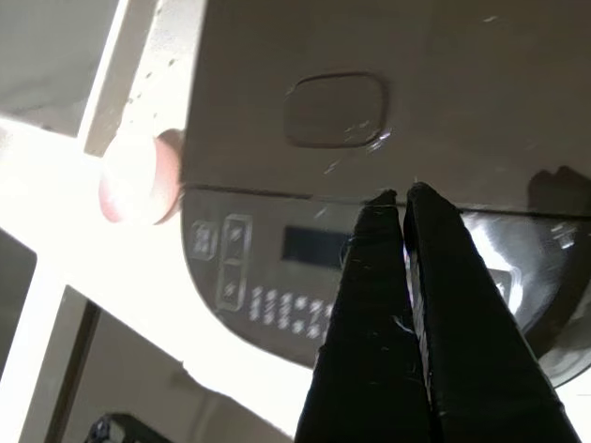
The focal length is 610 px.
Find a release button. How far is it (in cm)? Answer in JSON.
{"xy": [335, 111], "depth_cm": 26.8}
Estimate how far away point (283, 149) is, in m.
0.288
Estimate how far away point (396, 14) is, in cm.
25.1
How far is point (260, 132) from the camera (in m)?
0.302
